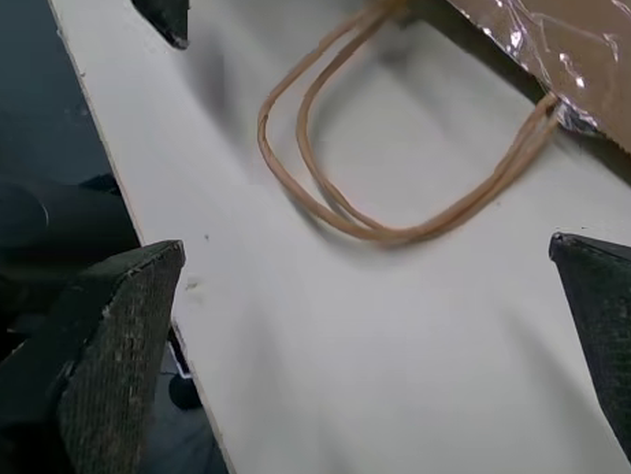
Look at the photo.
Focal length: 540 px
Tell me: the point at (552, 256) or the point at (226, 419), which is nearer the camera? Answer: point at (552, 256)
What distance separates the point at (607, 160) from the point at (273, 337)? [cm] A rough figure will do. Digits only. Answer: 13
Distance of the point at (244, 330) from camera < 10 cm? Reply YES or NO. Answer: NO
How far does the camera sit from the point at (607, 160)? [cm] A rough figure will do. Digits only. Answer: 19
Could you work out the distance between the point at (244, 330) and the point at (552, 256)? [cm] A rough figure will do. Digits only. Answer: 10
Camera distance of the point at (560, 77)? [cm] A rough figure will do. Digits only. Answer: 18
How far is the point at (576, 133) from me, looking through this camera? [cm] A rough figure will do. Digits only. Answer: 19
